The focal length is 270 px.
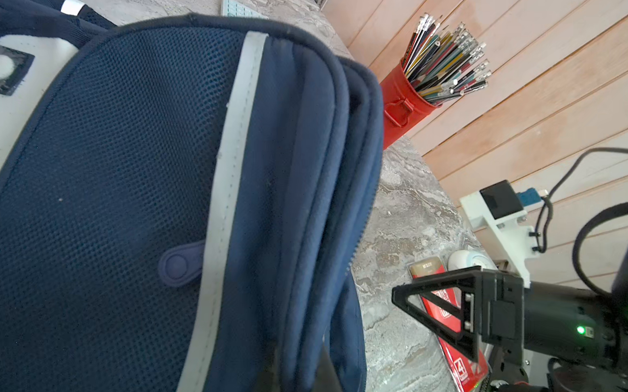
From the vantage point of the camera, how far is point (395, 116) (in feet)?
1.455

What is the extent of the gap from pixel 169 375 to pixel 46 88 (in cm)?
15.6

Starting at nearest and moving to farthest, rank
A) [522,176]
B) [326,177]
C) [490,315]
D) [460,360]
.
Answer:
[326,177]
[490,315]
[460,360]
[522,176]

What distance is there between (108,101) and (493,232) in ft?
1.036

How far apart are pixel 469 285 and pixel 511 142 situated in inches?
17.28

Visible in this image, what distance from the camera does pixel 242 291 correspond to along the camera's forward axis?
0.336ft

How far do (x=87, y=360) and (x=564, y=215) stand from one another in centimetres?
71.8

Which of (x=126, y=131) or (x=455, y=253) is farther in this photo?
(x=455, y=253)

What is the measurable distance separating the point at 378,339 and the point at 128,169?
0.325 meters

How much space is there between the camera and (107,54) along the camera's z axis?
0.131m

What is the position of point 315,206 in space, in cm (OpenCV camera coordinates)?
(0.0, 0.3, 8.2)

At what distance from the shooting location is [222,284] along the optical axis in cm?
10.4

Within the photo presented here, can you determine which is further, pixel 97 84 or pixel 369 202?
pixel 97 84

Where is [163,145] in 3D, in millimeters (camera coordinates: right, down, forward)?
(-65, -20, 112)

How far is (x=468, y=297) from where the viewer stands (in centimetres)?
24.2

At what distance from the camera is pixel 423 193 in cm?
53.4

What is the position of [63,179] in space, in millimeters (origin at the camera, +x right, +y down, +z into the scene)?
(-113, -7, 114)

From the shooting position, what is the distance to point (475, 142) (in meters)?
0.591

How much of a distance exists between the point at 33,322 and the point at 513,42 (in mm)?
683

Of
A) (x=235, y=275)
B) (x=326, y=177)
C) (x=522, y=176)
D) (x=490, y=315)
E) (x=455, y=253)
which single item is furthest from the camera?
(x=522, y=176)

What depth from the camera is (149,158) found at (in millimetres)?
113

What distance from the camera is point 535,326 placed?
0.239 meters
